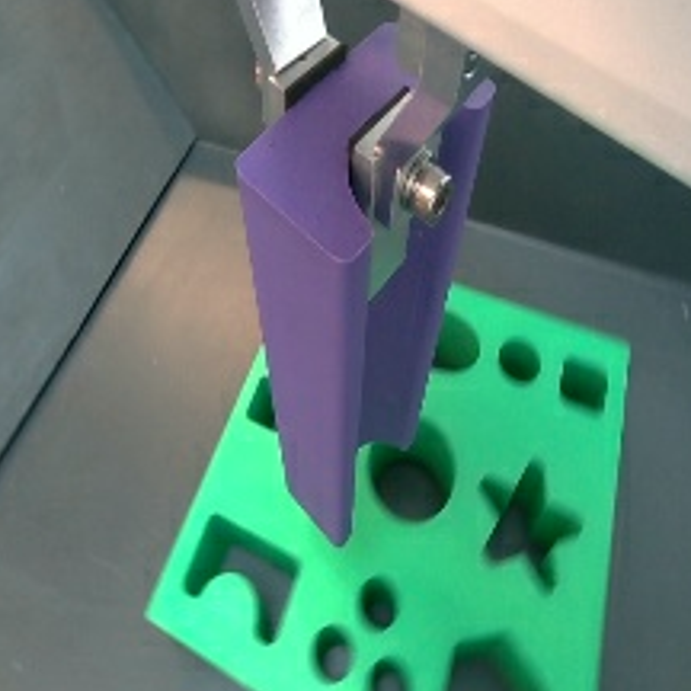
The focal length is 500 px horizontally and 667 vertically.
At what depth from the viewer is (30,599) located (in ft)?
1.095

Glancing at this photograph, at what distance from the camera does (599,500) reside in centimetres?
29.3

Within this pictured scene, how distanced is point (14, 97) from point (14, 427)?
0.704 ft

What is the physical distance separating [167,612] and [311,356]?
0.202 m

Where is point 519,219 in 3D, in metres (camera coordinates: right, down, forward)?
(0.148, -0.081, 0.432)

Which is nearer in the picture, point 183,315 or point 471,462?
point 471,462

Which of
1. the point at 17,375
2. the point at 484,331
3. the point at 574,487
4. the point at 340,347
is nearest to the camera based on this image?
the point at 340,347

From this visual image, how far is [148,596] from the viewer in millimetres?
331

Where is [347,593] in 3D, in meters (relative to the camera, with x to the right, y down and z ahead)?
(0.001, 0.104, 0.279)

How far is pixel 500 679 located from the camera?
0.975 ft

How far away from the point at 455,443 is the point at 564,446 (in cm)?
6.4

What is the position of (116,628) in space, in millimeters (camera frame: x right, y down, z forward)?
(-153, 142, 324)

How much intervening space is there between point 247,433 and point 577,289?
0.911ft

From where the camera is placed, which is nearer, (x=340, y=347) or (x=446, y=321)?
(x=340, y=347)

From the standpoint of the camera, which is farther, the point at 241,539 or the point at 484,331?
the point at 484,331

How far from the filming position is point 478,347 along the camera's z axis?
34.3 centimetres

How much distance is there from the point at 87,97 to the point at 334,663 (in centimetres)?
42.6

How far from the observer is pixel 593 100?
70 millimetres

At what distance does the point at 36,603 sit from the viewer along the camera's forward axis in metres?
0.332

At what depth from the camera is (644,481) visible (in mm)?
347

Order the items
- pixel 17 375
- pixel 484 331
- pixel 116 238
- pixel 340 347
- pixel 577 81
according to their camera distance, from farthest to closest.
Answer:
pixel 116 238 > pixel 17 375 > pixel 484 331 > pixel 340 347 > pixel 577 81

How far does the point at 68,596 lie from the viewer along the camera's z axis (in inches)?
13.14

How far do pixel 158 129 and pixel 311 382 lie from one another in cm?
42.7
